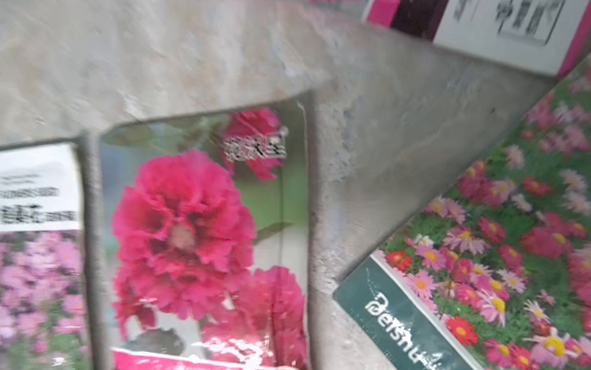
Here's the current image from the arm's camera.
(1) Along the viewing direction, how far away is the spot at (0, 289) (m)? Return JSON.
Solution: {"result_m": 0.198}
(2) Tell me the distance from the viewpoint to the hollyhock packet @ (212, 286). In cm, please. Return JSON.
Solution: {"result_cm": 16.7}
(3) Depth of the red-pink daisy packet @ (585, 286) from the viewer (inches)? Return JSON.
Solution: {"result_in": 5.4}
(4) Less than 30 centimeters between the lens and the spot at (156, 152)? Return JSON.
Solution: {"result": true}
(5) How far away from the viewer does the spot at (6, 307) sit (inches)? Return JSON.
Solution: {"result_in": 7.7}
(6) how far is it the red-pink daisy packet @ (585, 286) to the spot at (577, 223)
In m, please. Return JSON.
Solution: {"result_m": 0.020}
